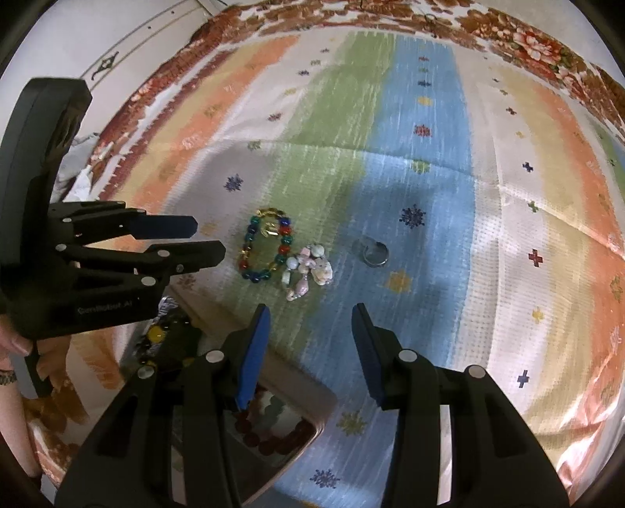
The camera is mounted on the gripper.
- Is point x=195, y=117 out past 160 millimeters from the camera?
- yes
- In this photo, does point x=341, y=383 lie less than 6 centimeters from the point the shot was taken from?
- no
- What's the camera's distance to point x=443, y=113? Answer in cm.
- about 23.0 centimeters
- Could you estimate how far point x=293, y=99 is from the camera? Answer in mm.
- about 288 millimeters
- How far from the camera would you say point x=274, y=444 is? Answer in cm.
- about 14.1 centimeters
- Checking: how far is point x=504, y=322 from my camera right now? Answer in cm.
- about 14.5 centimeters
